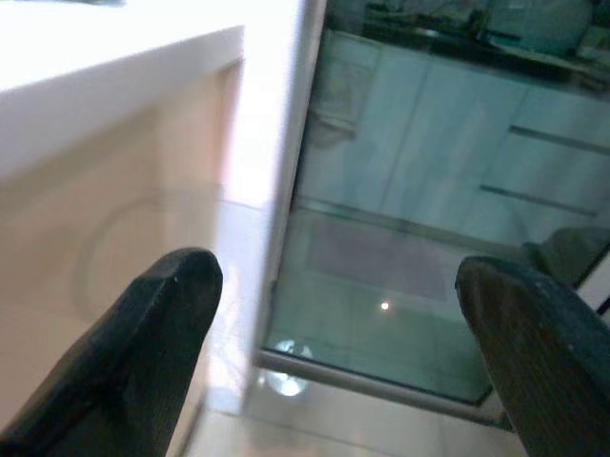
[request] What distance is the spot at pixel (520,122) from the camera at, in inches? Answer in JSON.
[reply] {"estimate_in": 27.8}
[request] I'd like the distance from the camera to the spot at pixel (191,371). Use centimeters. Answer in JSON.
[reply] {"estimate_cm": 8.9}
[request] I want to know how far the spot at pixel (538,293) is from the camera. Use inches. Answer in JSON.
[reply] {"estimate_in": 2.7}
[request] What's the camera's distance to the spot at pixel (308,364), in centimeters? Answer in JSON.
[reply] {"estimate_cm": 97.9}
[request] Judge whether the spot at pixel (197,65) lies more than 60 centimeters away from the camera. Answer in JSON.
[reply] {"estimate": false}
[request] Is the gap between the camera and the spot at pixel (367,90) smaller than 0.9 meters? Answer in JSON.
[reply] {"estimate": true}
